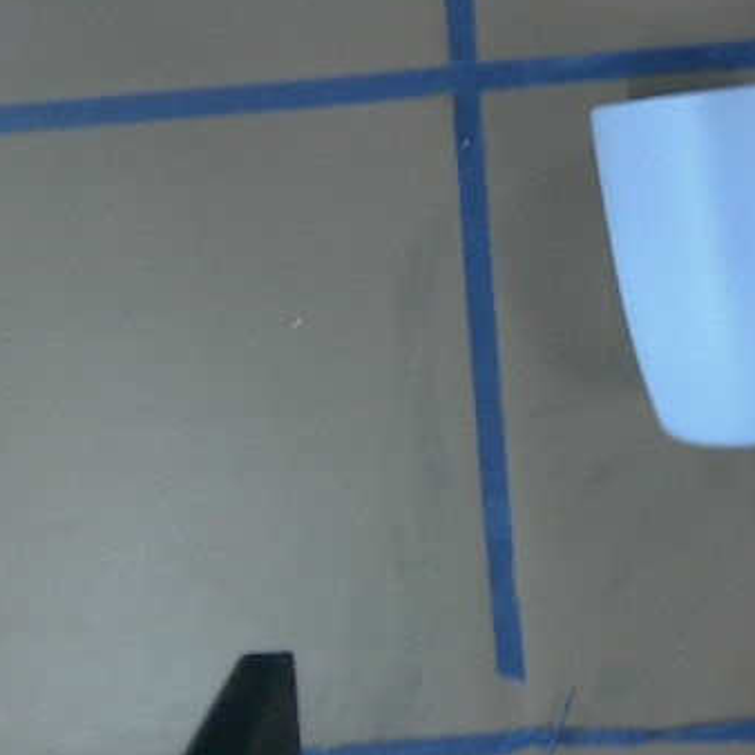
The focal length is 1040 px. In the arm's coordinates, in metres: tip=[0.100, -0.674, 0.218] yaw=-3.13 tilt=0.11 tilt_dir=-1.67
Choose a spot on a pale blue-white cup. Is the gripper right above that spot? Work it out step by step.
Pale blue-white cup: at (724, 179)
Where the gripper would land: (566, 457)
Error right in the image ~ 0.044 m
Error up in the image ~ 0.090 m
Image right, in the arm's axes = (cos(yaw), sin(yaw)) = (cos(-3.13), sin(-3.13)) = (-1.000, -0.012)
Image up, in the arm's axes = (-sin(yaw), cos(yaw)) = (0.012, -1.000)
Move = error right * image right + error up * image up = 0.044 * (-1.000, -0.012) + 0.090 * (0.012, -1.000) = (-0.043, -0.091) m
Target = tip + move = (0.100, -0.674) + (-0.043, -0.091) = (0.057, -0.765) m
Length of the move = sqrt((-0.043)**2 + (-0.091)**2) = 0.101 m
Lined up (within 0.02 m)? 0.101 >= 0.02, so no
